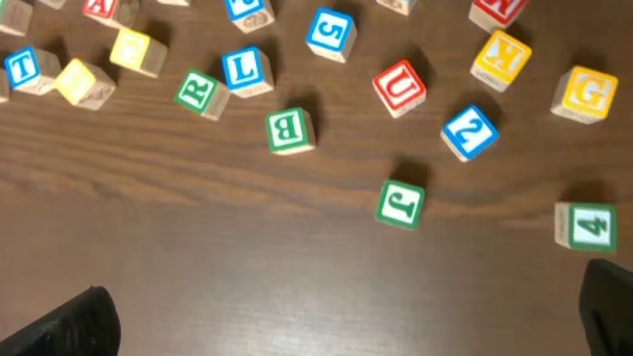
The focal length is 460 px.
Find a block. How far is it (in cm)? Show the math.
Pixel: (585, 89)
Opposite edges: (576, 119), (592, 70)
Size in pixels = √((592 - 576)² + (119 - 70)²) = 52 px
Real size ≈ 3.6 cm
Depth = focal length × real size / size in pixels = 460 × 3.6 / 52 = 31.8 cm
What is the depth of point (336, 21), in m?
0.351
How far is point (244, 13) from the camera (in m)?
0.365
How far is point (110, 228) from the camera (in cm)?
40.1
